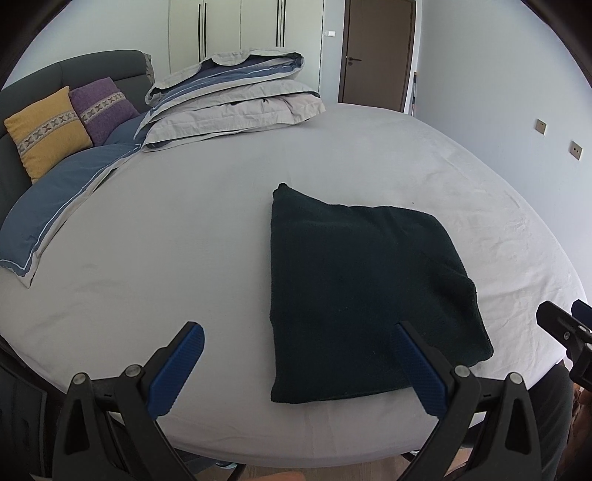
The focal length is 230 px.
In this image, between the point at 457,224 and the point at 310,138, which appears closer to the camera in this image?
the point at 457,224

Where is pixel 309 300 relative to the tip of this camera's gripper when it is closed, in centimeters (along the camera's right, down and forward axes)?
(1.3, 0.6, 7.8)

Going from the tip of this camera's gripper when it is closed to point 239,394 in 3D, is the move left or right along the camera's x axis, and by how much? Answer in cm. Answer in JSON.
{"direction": "left", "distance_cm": 5.2}

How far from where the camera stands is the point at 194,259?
0.291 meters

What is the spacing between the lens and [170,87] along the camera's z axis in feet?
2.110

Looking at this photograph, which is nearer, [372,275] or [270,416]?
[270,416]

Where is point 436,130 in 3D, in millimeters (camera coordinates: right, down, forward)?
(770, -690, 936)

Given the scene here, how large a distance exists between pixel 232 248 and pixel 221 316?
105mm

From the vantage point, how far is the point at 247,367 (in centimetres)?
19.7

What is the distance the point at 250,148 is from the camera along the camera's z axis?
22.63 inches

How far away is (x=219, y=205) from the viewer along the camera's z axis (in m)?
0.378

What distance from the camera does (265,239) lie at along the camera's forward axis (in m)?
0.318

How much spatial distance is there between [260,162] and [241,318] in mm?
395

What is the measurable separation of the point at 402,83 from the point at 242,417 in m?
3.005

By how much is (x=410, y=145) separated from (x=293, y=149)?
17.20 inches

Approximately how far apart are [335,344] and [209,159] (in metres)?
0.545

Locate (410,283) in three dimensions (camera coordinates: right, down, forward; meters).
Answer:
(0.125, 0.030, 0.226)

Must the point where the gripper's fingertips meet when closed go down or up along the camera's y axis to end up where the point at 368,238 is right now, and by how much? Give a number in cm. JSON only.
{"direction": "up", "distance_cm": 5.7}

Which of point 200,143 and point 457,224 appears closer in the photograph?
point 457,224

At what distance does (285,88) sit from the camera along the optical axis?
645 mm

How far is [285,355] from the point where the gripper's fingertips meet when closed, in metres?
0.067

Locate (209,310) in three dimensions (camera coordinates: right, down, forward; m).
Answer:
(-0.096, 0.060, 0.238)

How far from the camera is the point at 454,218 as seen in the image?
0.372 m

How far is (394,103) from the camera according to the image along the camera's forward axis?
204.2 cm

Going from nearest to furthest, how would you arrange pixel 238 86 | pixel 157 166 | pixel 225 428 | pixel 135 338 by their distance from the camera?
1. pixel 225 428
2. pixel 135 338
3. pixel 157 166
4. pixel 238 86

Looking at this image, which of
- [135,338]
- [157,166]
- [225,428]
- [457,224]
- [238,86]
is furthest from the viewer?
[238,86]

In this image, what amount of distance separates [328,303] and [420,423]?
0.512 feet
